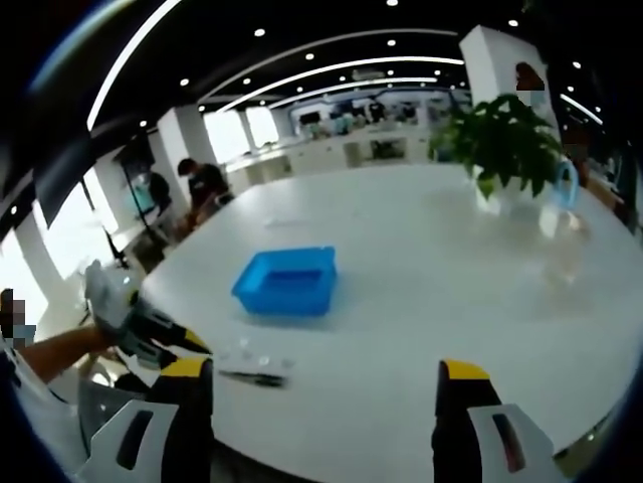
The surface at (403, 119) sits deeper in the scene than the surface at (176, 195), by 0.80 m.
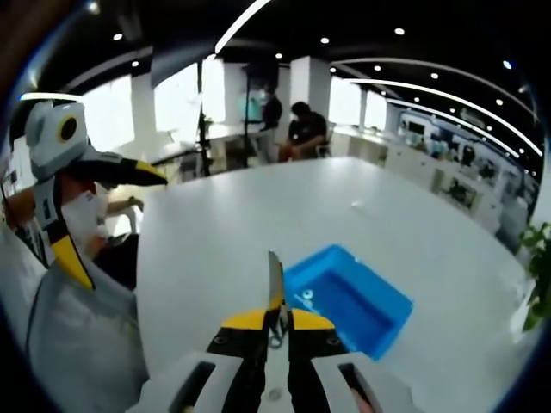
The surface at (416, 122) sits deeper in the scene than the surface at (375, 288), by 2.92 m.
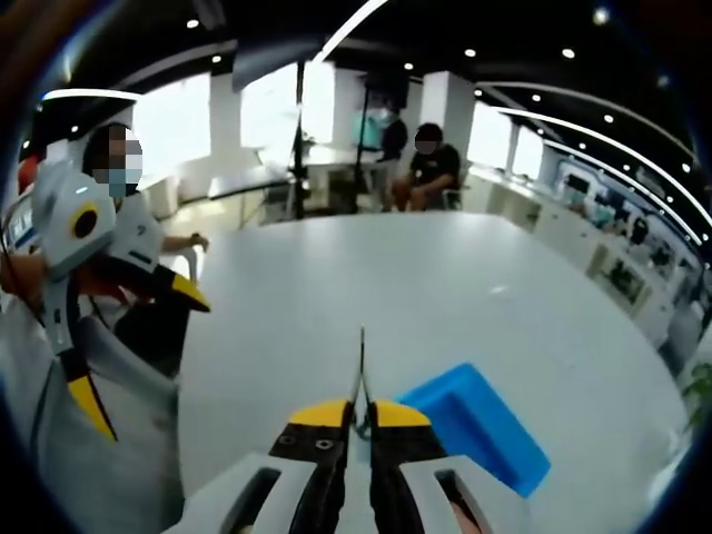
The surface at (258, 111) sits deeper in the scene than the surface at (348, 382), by 2.53 m.
